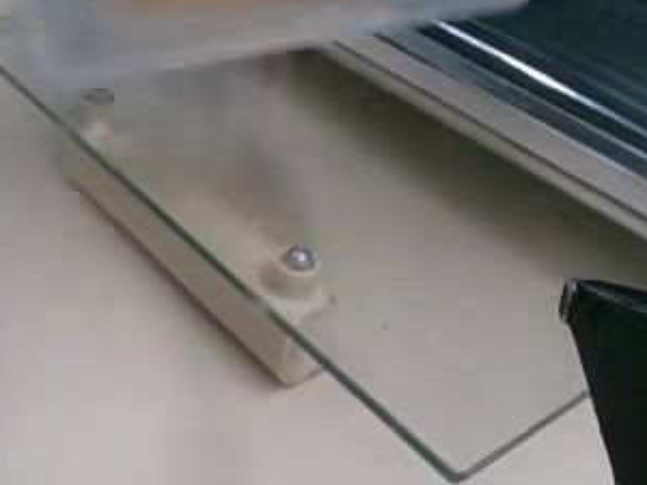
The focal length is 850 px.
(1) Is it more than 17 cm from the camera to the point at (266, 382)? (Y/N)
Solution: Y
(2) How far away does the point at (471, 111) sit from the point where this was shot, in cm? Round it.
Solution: 31 cm from the camera.
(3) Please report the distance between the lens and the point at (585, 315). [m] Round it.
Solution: Depth: 0.10 m.
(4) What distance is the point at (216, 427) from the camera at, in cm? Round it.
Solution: I'd estimate 22 cm.
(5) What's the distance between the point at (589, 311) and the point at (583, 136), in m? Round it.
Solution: Estimated: 0.22 m.
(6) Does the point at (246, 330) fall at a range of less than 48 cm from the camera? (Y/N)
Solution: Y
